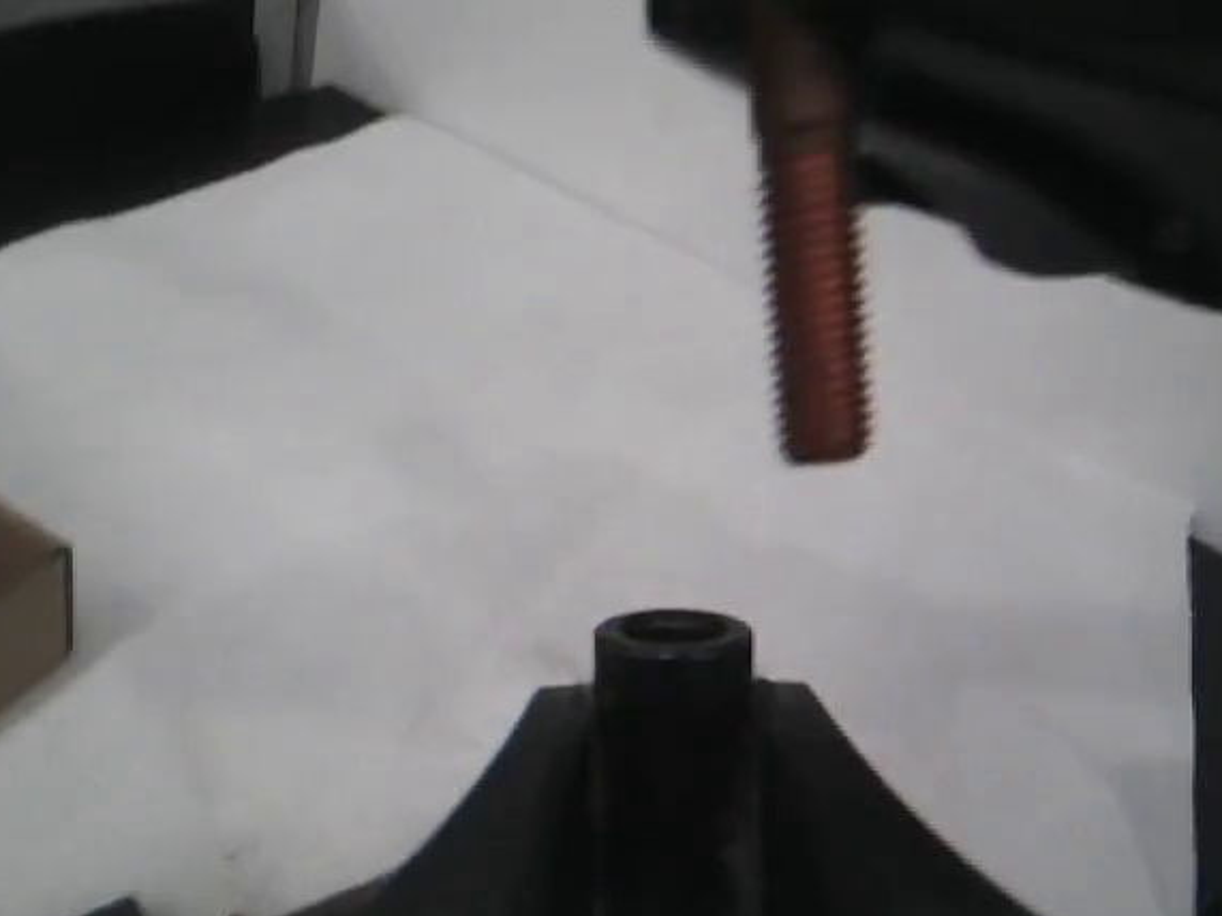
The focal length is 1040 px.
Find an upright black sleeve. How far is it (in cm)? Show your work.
Pixel: (673, 792)
Edges: (598, 784), (752, 784)
Size in pixels = 752 − 598 = 154 px
Physical size ≈ 1.6 cm
Distance from the camera = focal length × physical size / size in pixels = 1040 × 1.6 / 154 = 10.8 cm
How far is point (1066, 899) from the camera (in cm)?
42.4
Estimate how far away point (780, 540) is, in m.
0.55
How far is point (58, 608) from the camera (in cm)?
35.0
